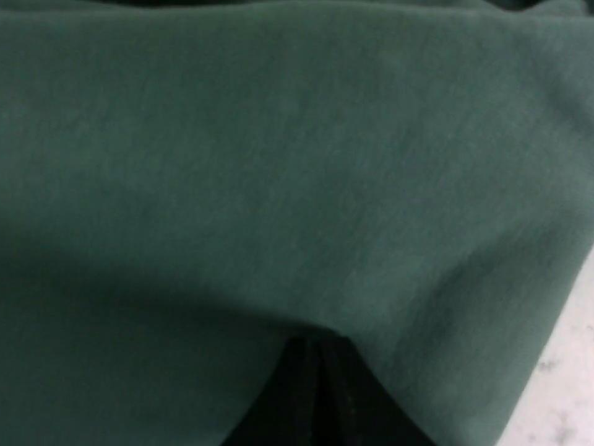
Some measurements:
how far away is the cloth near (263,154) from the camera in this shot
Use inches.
about 4.7 in
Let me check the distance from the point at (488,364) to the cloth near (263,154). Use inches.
about 2.7 in
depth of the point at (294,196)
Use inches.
about 4.7 in
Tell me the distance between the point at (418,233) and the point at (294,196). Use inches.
about 1.1 in
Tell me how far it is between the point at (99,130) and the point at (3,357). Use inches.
about 2.1 in
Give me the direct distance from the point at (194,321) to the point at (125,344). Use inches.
about 0.6 in
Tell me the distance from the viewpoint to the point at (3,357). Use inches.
about 4.8 in
